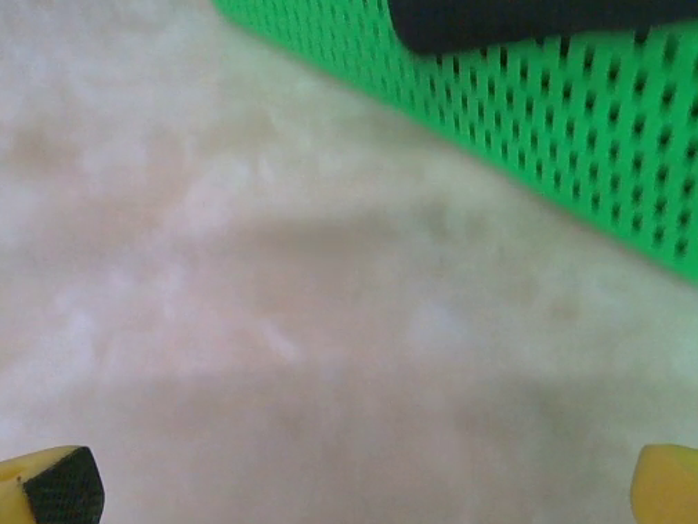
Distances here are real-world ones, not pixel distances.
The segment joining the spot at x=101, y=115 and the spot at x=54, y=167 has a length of 3.6 centimetres.
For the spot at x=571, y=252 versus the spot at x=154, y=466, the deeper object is the spot at x=571, y=252.
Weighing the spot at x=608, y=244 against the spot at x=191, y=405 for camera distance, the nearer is the spot at x=191, y=405.
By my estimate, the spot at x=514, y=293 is 17.9 centimetres from the camera.
